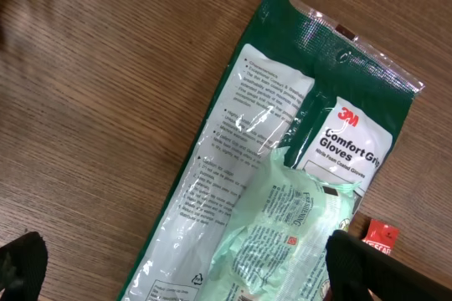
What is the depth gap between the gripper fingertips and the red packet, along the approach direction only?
3.2 inches.
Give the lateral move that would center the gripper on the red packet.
5.7 inches right.
